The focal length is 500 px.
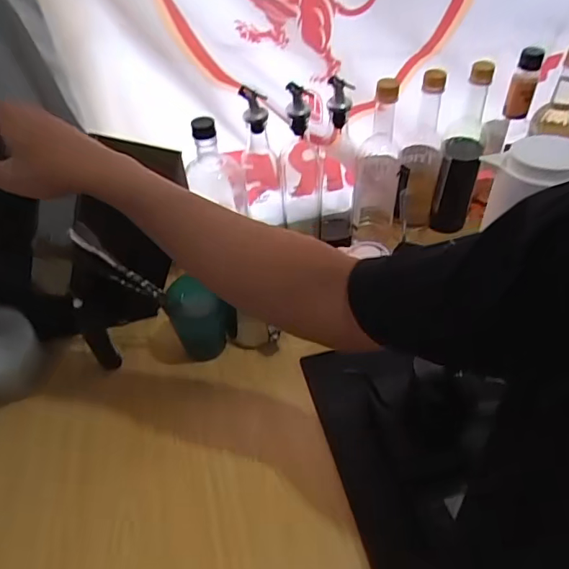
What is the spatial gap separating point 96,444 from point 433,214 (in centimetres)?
61.5

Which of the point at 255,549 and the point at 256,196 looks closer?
the point at 255,549

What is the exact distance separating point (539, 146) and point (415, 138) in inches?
7.86

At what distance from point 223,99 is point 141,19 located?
0.129 meters

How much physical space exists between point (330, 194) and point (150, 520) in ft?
1.730

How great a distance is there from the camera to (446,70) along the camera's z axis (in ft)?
2.225

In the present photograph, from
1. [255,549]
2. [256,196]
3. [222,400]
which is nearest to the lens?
[255,549]

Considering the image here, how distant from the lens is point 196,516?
58.6 centimetres

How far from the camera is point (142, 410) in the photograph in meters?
0.642

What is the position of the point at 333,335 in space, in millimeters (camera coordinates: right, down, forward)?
(43, 45, 441)

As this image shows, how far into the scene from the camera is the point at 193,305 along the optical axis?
683 mm

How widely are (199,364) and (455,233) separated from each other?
496mm

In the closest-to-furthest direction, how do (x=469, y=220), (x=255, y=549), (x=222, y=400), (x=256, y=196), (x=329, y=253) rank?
(x=329, y=253)
(x=255, y=549)
(x=222, y=400)
(x=256, y=196)
(x=469, y=220)

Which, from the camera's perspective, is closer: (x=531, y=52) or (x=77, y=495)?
(x=77, y=495)

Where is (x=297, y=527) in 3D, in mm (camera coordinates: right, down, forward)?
(14, 268, 551)

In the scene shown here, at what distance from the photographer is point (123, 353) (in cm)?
72.0

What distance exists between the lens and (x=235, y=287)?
1.445 ft

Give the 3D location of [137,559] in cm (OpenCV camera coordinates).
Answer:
(-16.9, 31.7, 57.6)

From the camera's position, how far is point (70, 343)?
0.738m

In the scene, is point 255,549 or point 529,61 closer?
point 255,549

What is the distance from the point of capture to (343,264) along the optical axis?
0.427m

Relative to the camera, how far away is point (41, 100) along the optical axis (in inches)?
23.16

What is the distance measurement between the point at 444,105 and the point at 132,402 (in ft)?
1.939
